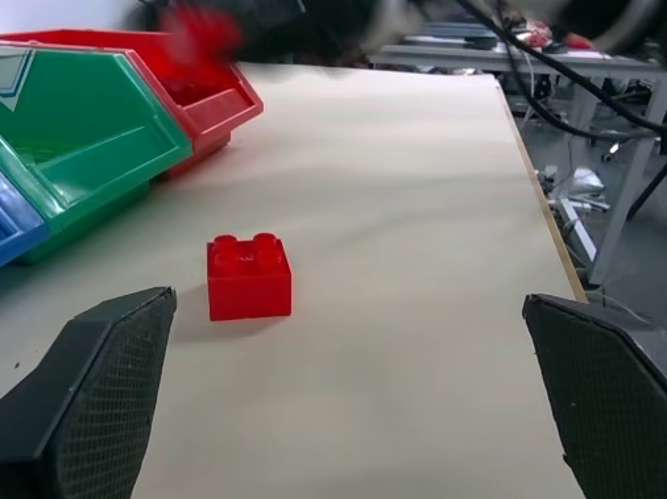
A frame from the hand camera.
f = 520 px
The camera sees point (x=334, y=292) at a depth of 22.2 centimeters.
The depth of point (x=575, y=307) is 9.0 centimeters.
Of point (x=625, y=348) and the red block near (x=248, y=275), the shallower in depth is point (x=625, y=348).
